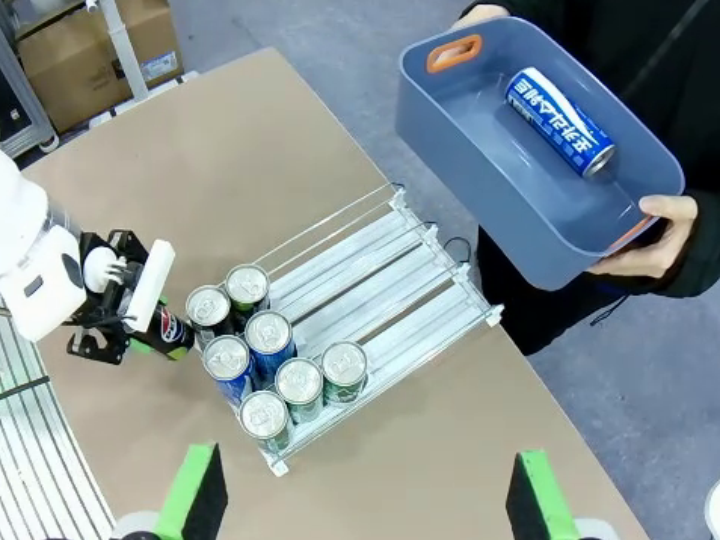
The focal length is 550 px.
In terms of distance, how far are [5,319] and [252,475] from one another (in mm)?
587

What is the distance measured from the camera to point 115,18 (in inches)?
61.69

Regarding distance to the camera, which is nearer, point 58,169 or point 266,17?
point 58,169

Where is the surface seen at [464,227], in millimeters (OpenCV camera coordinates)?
(364, -153, 1878)

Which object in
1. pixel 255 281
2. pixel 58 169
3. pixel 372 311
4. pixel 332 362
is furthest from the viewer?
pixel 58 169

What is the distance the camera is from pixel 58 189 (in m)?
0.817

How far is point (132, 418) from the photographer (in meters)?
0.670

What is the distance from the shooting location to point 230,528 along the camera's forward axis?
617 mm

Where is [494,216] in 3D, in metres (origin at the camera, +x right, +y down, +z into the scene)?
(0.130, -0.053, 0.517)

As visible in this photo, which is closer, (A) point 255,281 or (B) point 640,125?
(B) point 640,125

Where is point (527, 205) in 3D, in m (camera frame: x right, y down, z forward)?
(0.147, -0.057, 0.460)

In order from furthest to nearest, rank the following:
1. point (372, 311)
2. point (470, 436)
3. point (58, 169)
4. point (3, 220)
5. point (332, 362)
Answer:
point (58, 169), point (372, 311), point (470, 436), point (332, 362), point (3, 220)

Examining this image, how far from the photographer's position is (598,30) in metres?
0.581

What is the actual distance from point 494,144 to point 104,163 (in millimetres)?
637

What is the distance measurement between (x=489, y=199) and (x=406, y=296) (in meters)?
0.282

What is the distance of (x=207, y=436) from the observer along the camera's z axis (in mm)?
667

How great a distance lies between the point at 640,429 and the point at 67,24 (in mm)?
2549

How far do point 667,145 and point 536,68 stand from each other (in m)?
0.180

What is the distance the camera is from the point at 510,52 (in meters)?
0.587

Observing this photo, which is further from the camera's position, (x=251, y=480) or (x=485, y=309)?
(x=485, y=309)

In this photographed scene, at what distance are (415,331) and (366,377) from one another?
0.593ft

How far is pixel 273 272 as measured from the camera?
0.773 meters

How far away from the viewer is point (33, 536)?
0.695 meters
